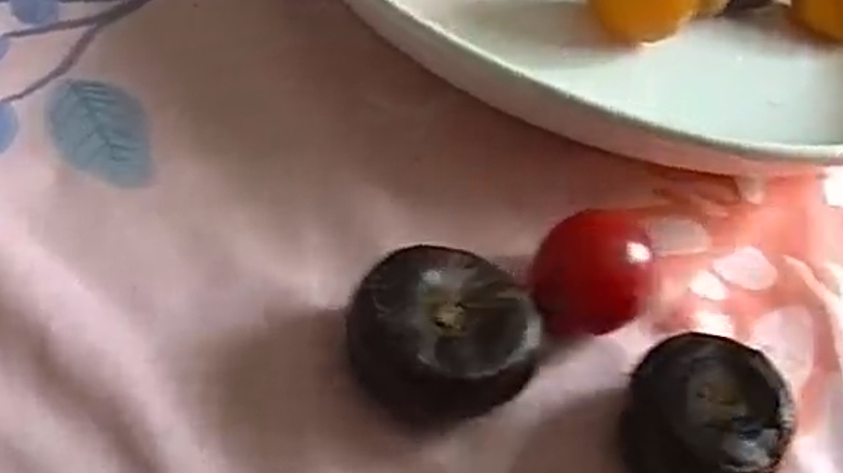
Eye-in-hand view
How much is the width of the red tomato seen at <594, 267> in centimeters? No need to be exact.
Answer:
Approximately 3 centimeters
Camera-to-red tomato seen at <594, 267> range in centimeters? No need to be exact.
Answer:
Approximately 20 centimeters
how far is it the red tomato seen at <594, 267> to the white plate seen at <724, 95>
Answer in centimeters. No need to be exact.
Answer:
Approximately 11 centimeters
